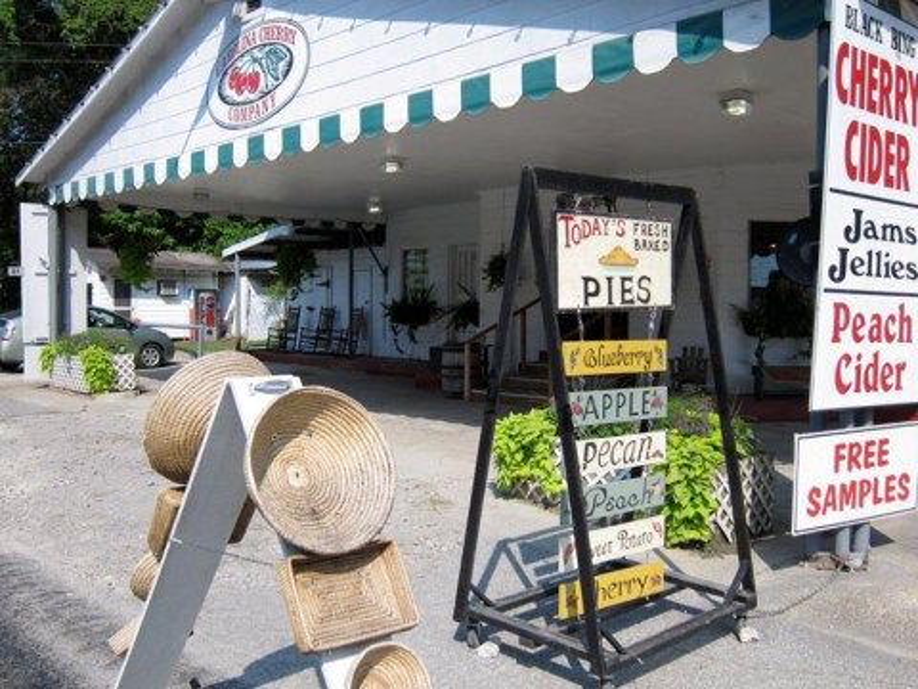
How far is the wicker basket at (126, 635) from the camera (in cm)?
334.4
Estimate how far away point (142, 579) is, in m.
3.232
